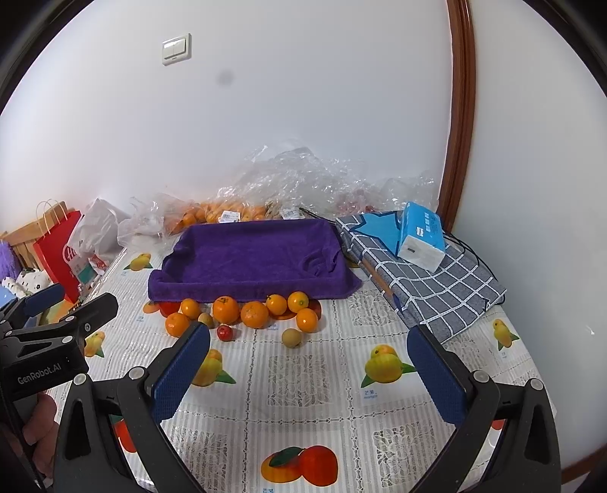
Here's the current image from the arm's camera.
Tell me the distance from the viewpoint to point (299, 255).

Point (299, 255) appears at a camera distance of 47.2 cm.

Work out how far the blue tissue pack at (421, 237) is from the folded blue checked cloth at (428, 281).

The direct distance between the blue tissue pack at (421, 237) and the folded blue checked cloth at (428, 281) works out to 8.3 cm.

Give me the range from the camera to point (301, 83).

Point (301, 83) appears at a camera distance of 47.7 cm.

